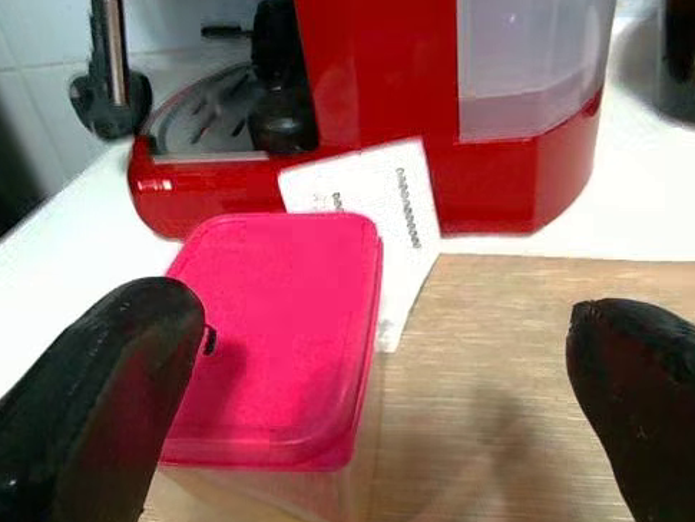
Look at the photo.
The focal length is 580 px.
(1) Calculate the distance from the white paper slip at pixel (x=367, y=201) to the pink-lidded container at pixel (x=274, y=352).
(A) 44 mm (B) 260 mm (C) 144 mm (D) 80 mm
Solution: C
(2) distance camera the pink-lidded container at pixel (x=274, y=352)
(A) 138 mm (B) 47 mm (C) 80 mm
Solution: A
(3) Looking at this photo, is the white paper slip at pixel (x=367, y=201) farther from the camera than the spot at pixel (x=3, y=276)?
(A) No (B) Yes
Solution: A
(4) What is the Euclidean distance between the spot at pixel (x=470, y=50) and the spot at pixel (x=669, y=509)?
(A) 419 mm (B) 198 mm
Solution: B
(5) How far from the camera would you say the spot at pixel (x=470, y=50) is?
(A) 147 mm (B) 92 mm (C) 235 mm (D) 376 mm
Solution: C
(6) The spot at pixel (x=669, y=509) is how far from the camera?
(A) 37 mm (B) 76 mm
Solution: B
